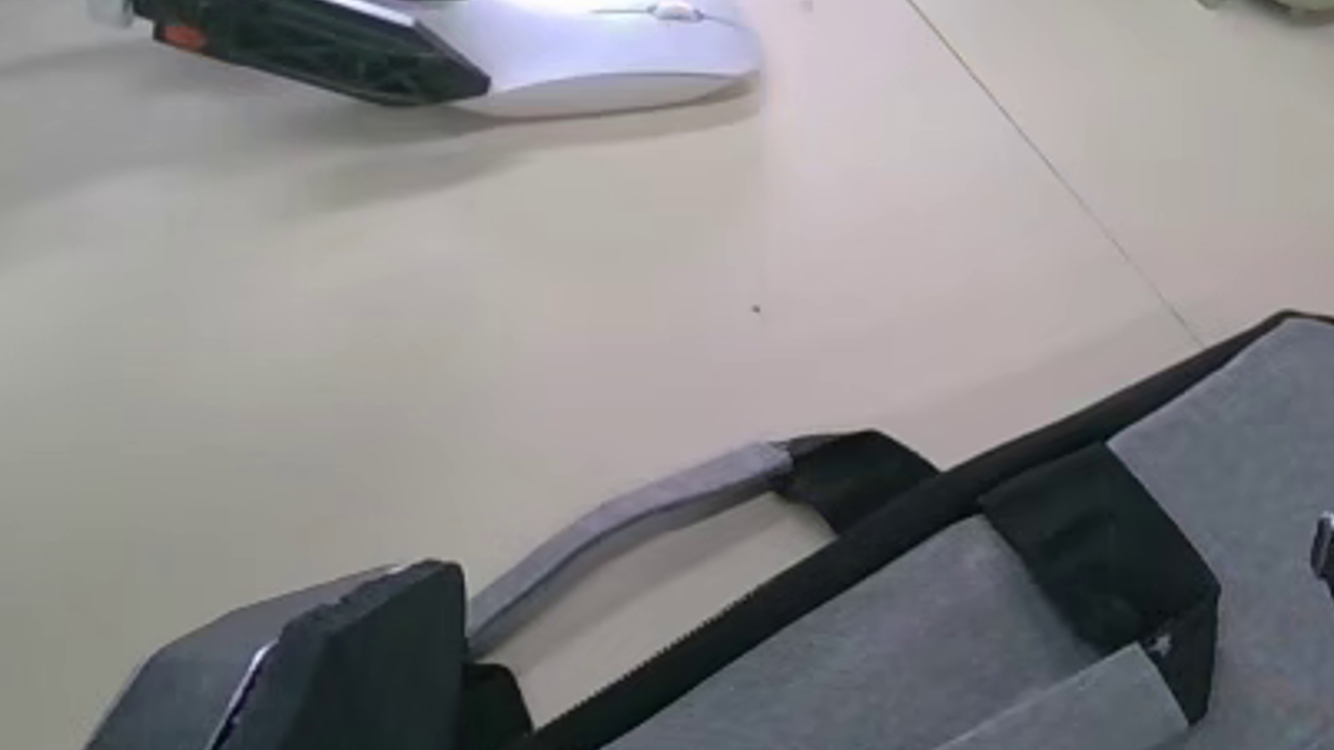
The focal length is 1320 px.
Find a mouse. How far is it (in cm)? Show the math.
Position in the image: (572, 44)
Opposite edges: (463, 53), (744, 25)
Apparent span = sqrt((744 - 463)**2 + (53 - 25)**2) = 282 px
Actual span ~ 9.6 cm
Depth = focal length * actual span / apparent span = 1320 * 9.6 / 282 = 44.9 cm
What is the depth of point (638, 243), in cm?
40.5
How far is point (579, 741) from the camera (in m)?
0.25
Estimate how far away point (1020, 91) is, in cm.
46.4
